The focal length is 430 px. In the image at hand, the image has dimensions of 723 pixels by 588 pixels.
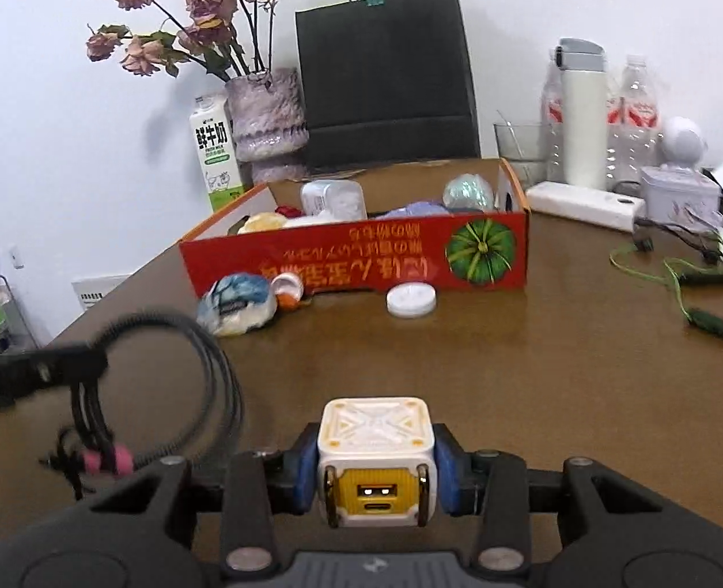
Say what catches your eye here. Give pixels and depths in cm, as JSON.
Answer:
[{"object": "white round lid", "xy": [411, 301], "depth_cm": 33.8}, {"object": "white flask", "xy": [580, 112], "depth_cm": 46.3}, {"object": "open red cardboard box", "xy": [353, 259], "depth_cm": 36.3}, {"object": "white power strip", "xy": [583, 204], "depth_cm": 44.9}, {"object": "crumpled plastic bag", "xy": [235, 302], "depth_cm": 35.5}, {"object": "black paper bag", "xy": [388, 78], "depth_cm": 55.7}]

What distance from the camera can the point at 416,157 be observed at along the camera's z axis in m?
0.597

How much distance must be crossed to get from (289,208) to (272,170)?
0.143 m

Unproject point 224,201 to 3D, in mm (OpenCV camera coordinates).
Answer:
(-249, -171, 741)

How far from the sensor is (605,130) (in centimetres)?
46.7

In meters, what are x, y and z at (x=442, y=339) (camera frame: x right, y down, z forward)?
(0.058, 0.032, 0.300)

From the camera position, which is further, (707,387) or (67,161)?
(67,161)

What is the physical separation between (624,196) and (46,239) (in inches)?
59.85

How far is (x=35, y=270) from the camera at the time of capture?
1220 millimetres

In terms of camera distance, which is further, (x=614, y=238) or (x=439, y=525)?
(x=614, y=238)

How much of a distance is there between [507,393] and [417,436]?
0.499 ft

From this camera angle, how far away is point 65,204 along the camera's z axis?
3.345ft

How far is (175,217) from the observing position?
3.024 feet

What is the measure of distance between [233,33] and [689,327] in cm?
65.9

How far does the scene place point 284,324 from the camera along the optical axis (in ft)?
1.170

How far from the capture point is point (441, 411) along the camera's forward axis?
23.7 centimetres

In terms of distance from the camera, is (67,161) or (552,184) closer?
(552,184)

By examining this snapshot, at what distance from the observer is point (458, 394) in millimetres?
247
